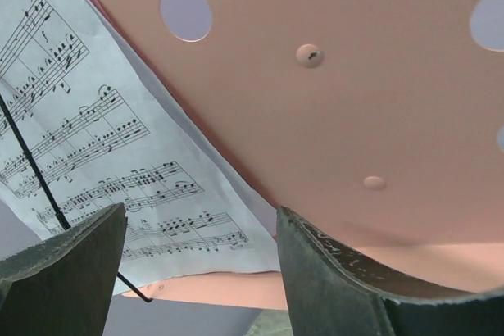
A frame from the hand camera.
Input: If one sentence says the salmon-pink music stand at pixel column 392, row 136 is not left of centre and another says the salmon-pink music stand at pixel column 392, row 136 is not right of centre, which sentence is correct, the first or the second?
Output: The first
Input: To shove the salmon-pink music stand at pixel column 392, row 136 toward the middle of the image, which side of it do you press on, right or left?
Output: Right
